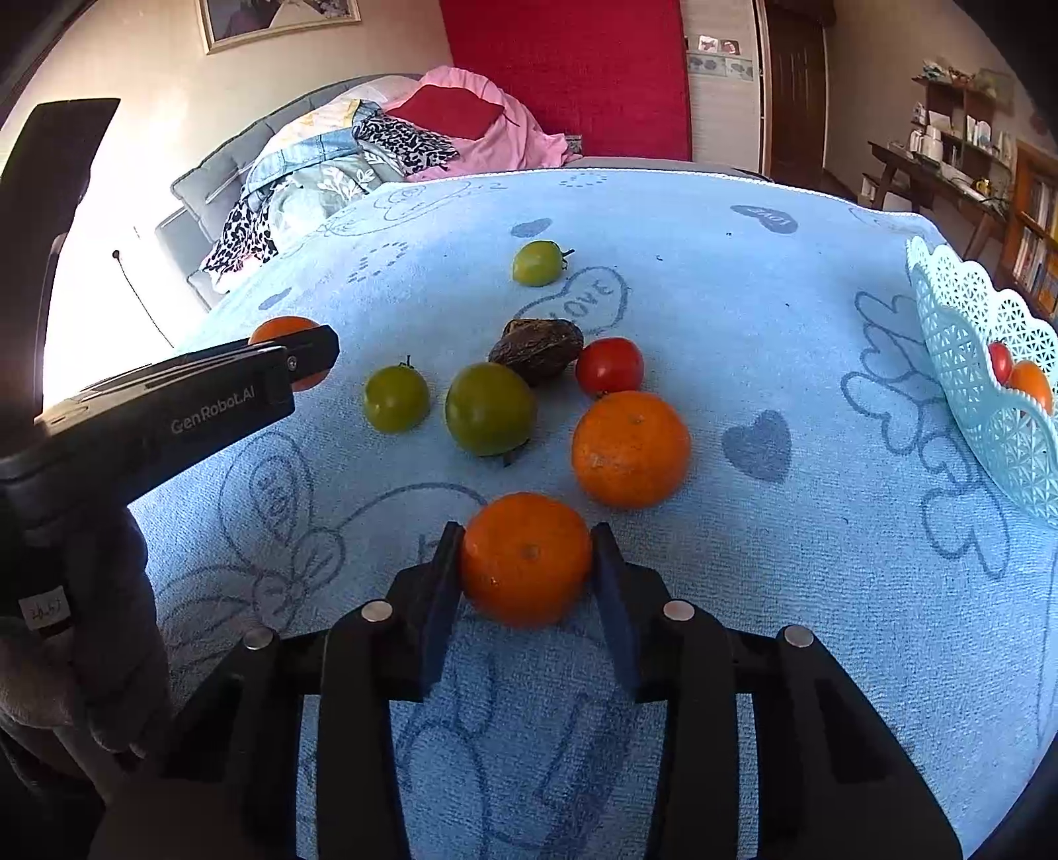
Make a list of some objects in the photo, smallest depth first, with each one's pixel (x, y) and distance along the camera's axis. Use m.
1. green tomato: [490, 410]; 0.138 m
2. red cherry tomato: [606, 365]; 0.153 m
3. dark brown dried fruit: [539, 351]; 0.153 m
4. green tomato: [396, 399]; 0.164 m
5. green tomato: [539, 263]; 0.225 m
6. red cushion: [450, 112]; 1.311 m
7. pink blanket: [516, 141]; 1.447 m

